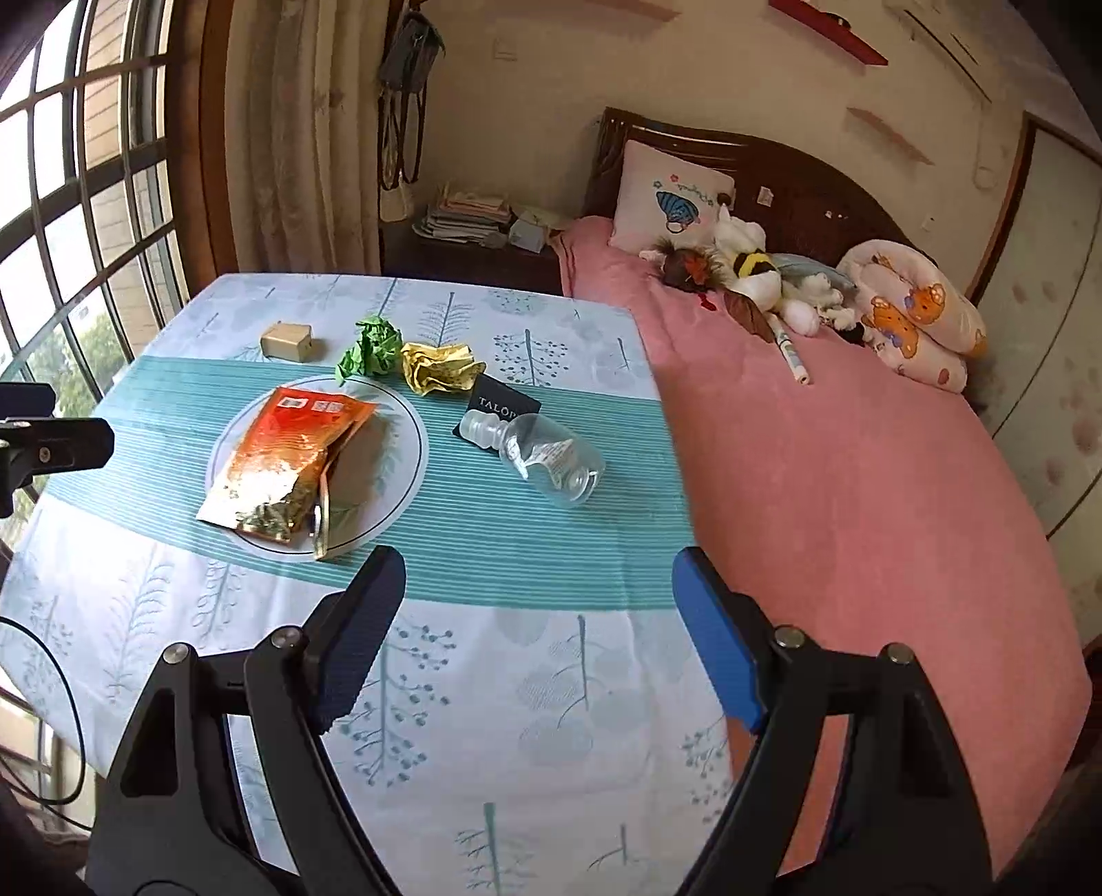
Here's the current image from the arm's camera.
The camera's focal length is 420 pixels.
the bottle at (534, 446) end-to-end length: 12 cm
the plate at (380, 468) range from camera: 36 cm
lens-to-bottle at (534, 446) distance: 36 cm
